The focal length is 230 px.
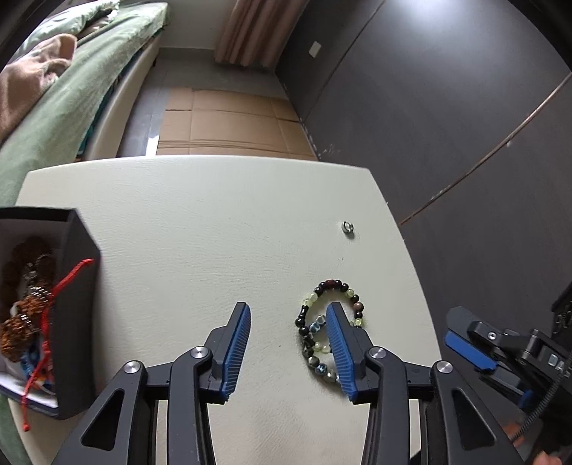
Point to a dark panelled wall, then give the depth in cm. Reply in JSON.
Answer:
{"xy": [436, 99], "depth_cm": 47.0}

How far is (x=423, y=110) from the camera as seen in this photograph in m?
0.52

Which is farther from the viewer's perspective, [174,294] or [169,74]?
[169,74]

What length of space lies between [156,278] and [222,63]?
5.185 feet

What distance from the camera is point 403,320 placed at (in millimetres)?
206

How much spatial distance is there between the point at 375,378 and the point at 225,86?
1367mm

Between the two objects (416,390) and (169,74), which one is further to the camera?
(169,74)

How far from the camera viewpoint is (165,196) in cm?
17.7

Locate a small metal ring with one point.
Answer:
(348,226)

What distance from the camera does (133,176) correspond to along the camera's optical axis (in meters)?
0.17

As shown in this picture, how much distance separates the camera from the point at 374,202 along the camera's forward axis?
27.4 centimetres

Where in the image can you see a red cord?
(45, 324)

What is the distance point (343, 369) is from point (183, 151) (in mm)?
866

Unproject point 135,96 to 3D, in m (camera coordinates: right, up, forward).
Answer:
(-0.594, 0.554, 0.663)

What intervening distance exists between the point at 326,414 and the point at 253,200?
19.4 centimetres

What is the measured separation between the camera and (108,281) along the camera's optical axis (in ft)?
0.42

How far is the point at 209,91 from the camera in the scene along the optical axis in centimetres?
100.4

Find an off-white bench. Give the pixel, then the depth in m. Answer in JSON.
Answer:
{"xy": [209, 231], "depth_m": 0.179}

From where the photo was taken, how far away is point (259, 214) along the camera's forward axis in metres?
0.20

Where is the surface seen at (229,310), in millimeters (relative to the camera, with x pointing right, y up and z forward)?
(-40, -55, 156)

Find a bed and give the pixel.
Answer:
(77, 99)

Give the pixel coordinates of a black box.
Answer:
[77, 307]

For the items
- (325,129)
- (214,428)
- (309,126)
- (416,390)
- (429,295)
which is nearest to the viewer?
(416,390)
